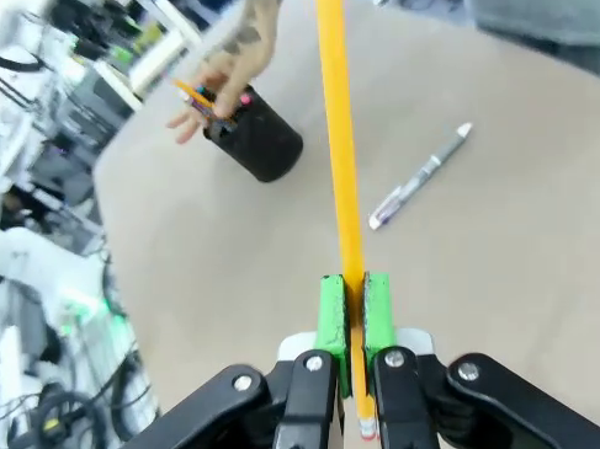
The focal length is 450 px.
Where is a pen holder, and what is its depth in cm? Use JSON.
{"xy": [258, 139], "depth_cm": 49.6}
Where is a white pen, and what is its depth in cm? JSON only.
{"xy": [401, 194], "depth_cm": 43.3}
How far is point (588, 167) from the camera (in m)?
0.354
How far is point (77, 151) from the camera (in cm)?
219.5
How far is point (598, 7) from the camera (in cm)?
45.6
